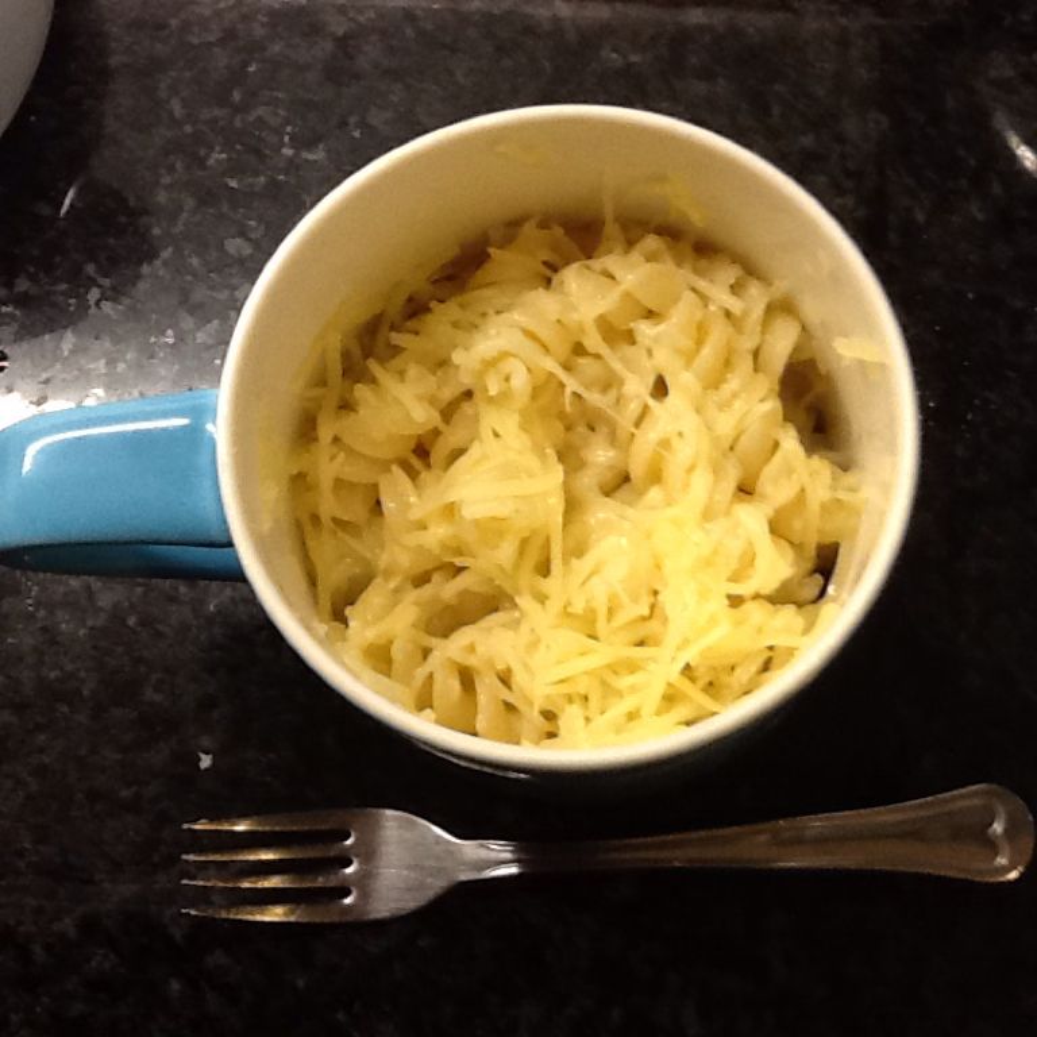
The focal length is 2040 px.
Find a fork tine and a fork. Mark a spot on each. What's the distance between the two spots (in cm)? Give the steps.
Fork tine: pixel (282, 822), depth ≈ 43.5 cm
Fork: pixel (439, 859), depth ≈ 43.1 cm
Gap across the image ≈ 3.4 cm
Depth gap = 43.5 − 43.1 = 0.4 cm
Straight-line distance = √(gap across the image² + depth gap²) = √(3.4² + 0.4²) = 3.4 cm
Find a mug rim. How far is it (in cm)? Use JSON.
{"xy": [616, 752], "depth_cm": 35.1}
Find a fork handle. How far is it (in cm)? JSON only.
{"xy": [825, 841], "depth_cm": 42.6}
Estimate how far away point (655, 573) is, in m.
0.39
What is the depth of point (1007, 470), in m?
0.47
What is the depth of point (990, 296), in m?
0.48
